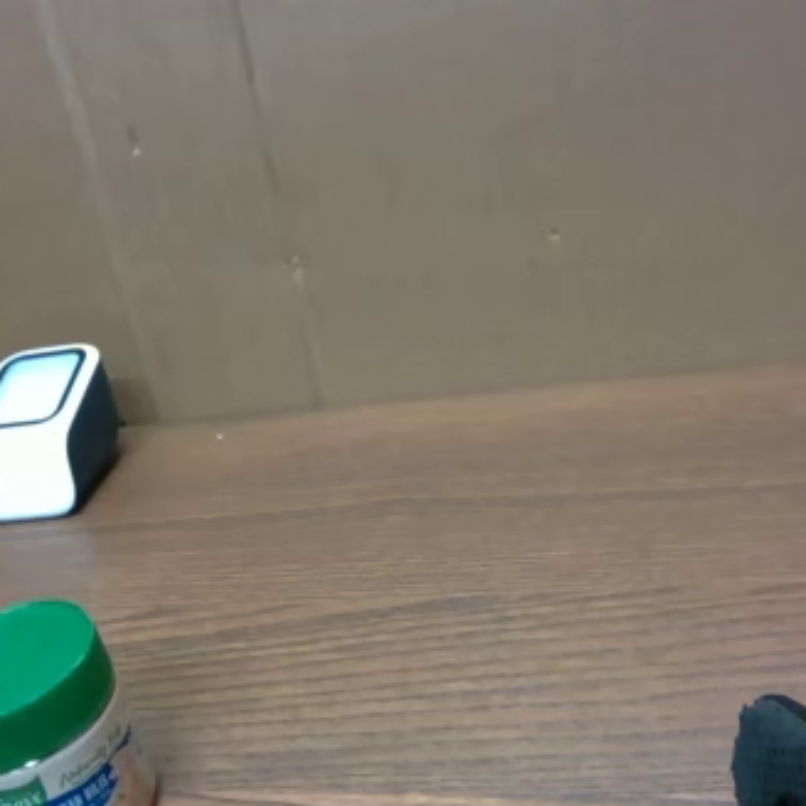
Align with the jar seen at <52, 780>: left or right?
left

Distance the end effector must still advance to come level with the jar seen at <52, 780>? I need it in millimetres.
~129 millimeters

